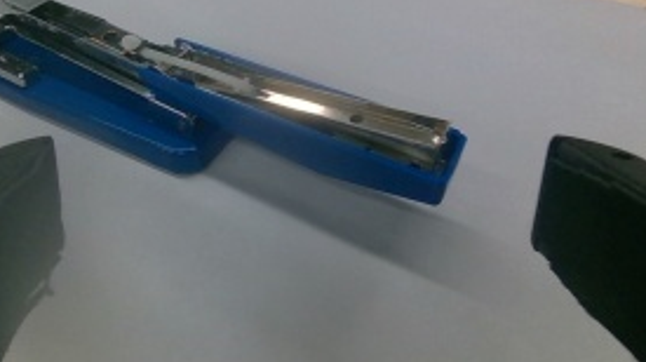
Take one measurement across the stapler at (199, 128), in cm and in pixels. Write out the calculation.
Real span ~ 4.7 cm
Endpoints: (184, 173), (225, 53)
Span in the image = sqrt((225 - 184)**2 + (173 - 53)**2) = 127 px
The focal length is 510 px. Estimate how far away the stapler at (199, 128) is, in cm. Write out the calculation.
Depth = focal length * real span / span in the image = 510 * 4.7 / 127 = 18.9 cm
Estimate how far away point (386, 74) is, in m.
0.24
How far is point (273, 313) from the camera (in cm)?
15.1
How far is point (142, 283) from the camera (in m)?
0.16
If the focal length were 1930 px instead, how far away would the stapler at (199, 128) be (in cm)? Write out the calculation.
Depth = focal length * real span / span in the image = 1930 * 4.7 / 127 = 71.4 cm
